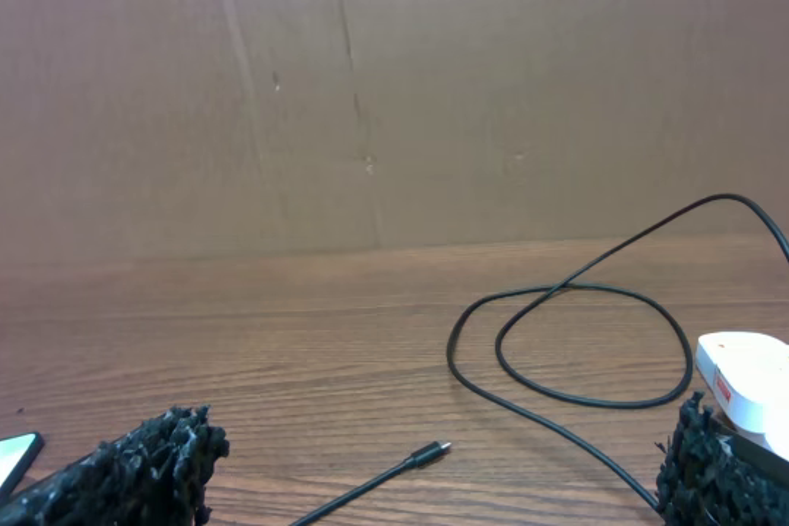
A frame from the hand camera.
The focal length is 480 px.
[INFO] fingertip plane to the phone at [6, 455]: 186 mm
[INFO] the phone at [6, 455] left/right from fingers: left by 329 mm
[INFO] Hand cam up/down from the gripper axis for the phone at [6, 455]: down
